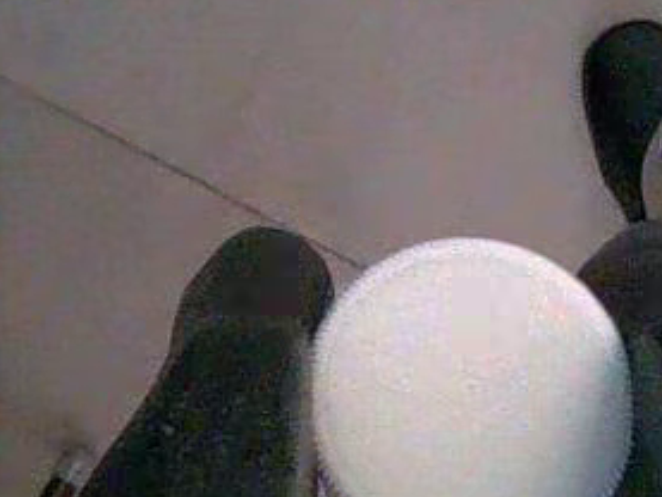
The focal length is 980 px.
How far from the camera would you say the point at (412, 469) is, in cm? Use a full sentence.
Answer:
Judging by eye, the point at (412, 469) is 7.8 cm from the camera.
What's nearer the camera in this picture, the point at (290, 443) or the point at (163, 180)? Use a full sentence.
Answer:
Of the point at (290, 443) and the point at (163, 180), the shallower in depth is the point at (290, 443).
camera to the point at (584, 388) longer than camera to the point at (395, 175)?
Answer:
no
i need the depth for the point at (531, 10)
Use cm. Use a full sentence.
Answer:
Seen from the camera, the point at (531, 10) lies at a depth of 59.3 cm.
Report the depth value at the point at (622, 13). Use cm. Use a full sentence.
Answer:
The point at (622, 13) lies at roughly 58.2 cm from the camera.
